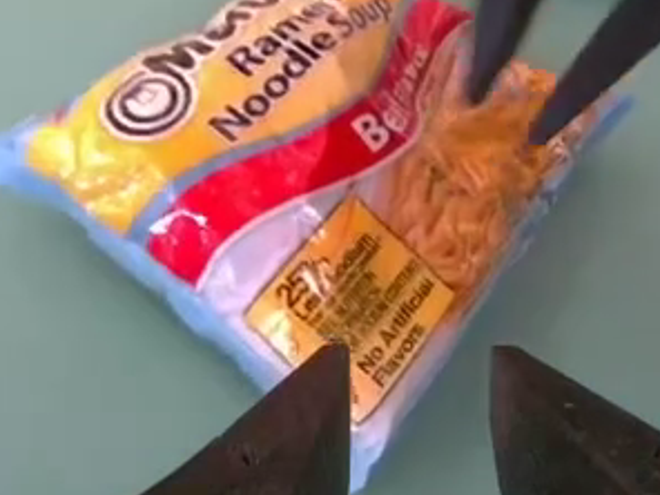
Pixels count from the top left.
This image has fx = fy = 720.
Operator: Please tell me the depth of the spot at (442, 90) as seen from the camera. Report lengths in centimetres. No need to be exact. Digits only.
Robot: 19
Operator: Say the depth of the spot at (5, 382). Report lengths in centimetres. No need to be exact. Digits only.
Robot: 18
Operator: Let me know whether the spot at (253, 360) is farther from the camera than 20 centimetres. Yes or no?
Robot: no
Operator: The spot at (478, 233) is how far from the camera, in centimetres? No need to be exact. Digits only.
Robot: 17
